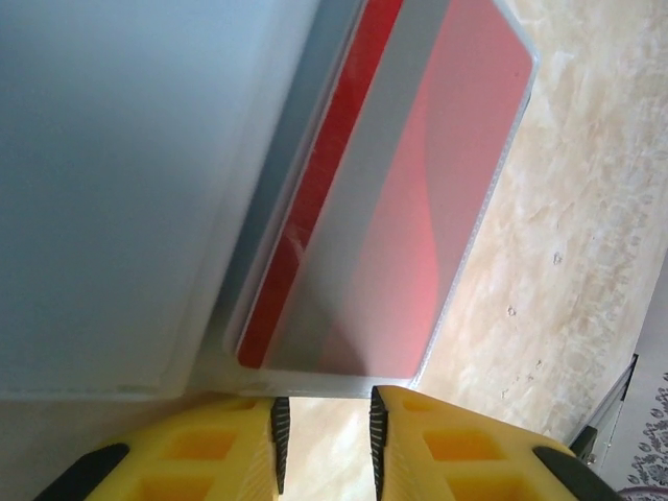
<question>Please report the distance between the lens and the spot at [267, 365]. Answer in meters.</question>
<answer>0.087 m</answer>
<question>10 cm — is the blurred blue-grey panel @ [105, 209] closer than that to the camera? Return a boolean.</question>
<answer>true</answer>
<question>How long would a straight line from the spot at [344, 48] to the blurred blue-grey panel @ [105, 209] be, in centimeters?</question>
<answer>5.0 cm</answer>
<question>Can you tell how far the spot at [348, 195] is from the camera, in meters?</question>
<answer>0.087 m</answer>
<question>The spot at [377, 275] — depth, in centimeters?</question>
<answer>9.8 cm</answer>
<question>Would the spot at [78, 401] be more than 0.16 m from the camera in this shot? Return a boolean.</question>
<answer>false</answer>
